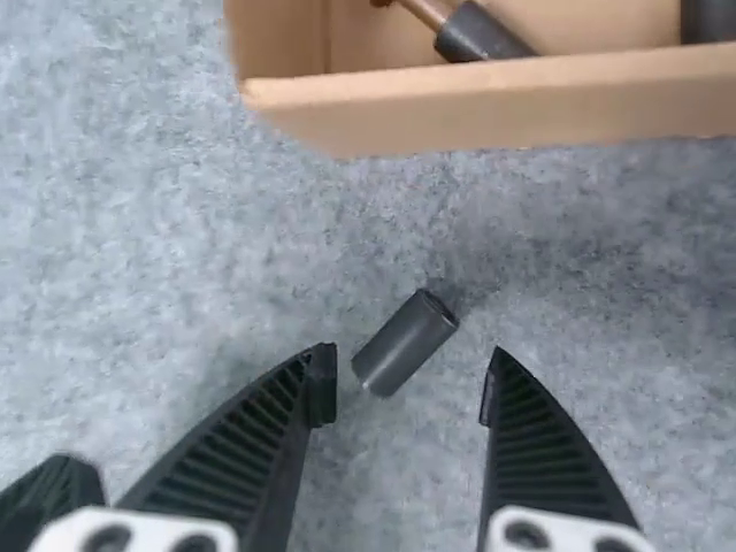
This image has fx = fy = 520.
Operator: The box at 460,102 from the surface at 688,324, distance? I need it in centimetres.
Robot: 10.5 centimetres.
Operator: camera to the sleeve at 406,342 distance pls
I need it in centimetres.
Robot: 16.4 centimetres.
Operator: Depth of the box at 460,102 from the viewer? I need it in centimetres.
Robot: 11.5 centimetres.
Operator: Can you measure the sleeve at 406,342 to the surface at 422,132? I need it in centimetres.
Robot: 6.4 centimetres.
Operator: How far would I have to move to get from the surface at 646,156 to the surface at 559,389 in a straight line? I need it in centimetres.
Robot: 7.8 centimetres.
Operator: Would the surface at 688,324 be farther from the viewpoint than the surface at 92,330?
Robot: No.
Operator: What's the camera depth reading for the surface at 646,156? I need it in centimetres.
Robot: 16.2 centimetres.
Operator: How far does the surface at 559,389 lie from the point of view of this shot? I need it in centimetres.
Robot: 17.0 centimetres.
